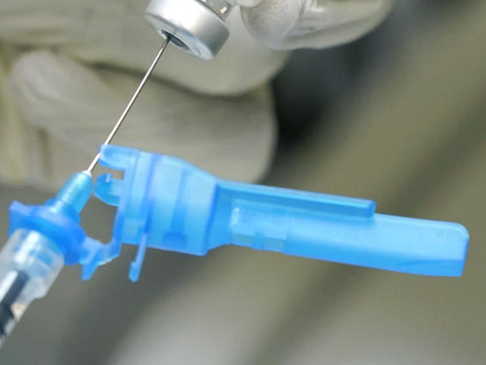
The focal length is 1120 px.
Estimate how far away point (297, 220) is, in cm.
15.9
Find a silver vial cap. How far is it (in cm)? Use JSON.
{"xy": [186, 22], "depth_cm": 16.4}
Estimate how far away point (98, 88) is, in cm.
21.8
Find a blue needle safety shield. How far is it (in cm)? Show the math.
Location: (236, 218)
Endpoints: (14, 205), (464, 243)
Size in pixels = sqrt((464 - 14)**2 + (243 - 205)**2) = 452 px
Actual size ~ 6.4 cm
Distance from the camera = focal length * actual size / size in pixels = 1120 * 6.4 / 452 = 15.9 cm
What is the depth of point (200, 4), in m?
0.17
